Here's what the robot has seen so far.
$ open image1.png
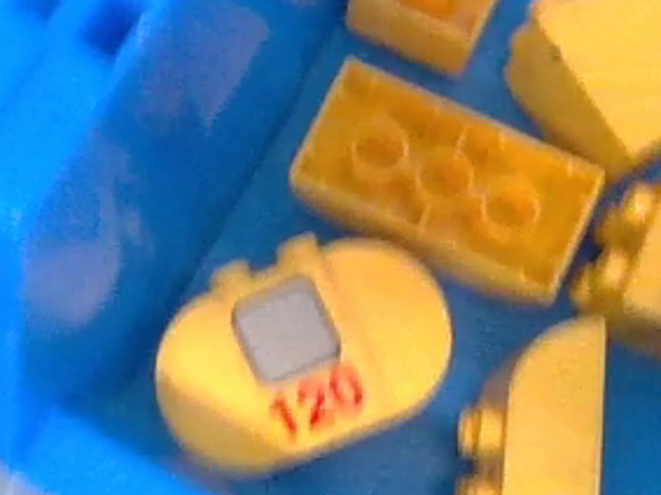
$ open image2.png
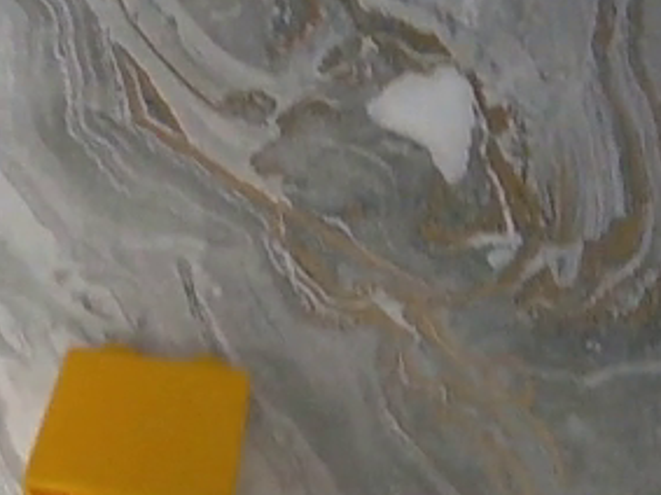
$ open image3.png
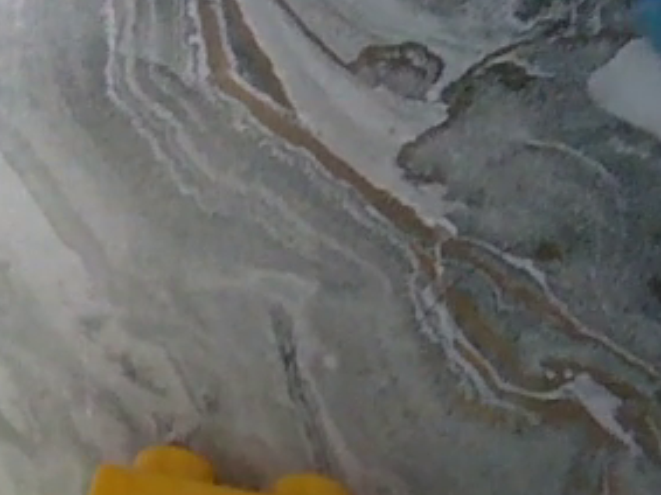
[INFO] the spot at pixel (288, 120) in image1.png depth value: 233 mm
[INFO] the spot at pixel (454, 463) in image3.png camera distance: 110 mm
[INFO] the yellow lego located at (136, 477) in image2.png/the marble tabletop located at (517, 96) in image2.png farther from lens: The marble tabletop
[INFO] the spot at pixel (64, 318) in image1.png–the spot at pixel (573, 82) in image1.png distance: 126 mm
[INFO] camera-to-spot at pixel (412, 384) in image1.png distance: 191 mm
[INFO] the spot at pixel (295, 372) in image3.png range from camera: 108 mm
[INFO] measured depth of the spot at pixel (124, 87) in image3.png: 107 mm
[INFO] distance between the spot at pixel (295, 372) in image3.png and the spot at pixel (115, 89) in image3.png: 40 mm
